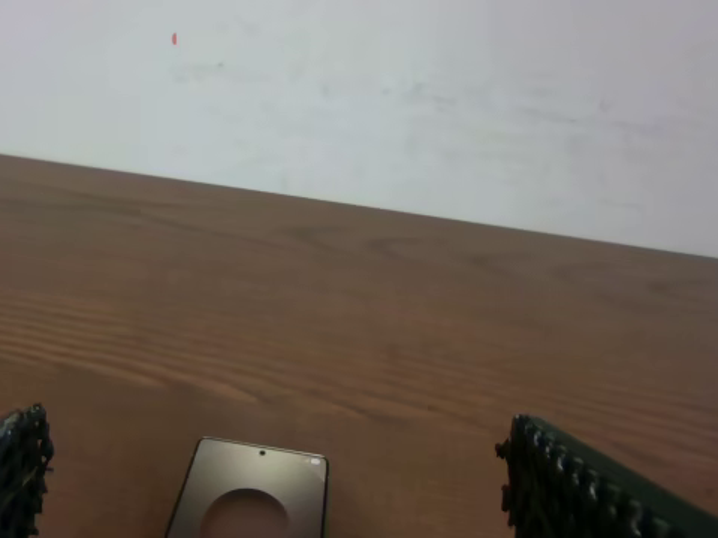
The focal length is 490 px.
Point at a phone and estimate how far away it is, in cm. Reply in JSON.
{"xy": [252, 495], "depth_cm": 25.7}
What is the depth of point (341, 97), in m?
0.551
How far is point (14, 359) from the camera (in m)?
0.329
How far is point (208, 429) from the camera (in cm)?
30.0
